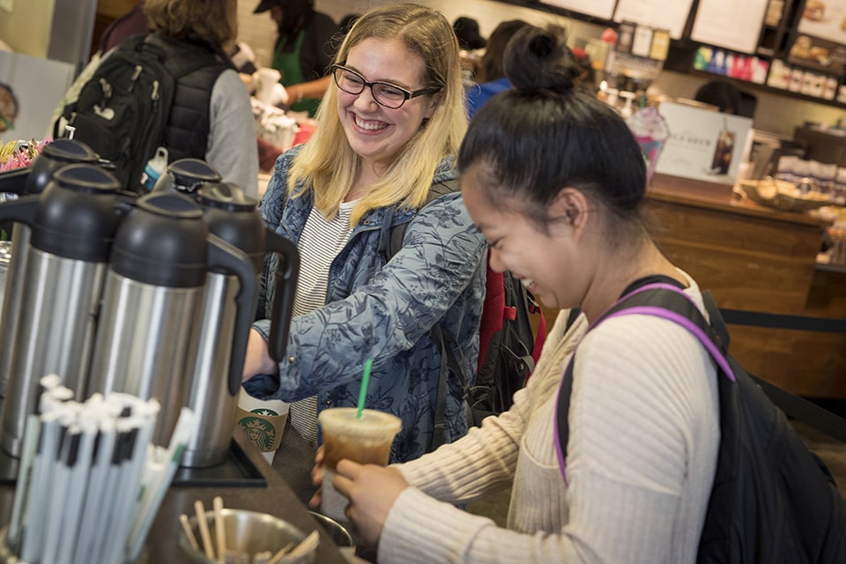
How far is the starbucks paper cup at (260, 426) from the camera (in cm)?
182.0
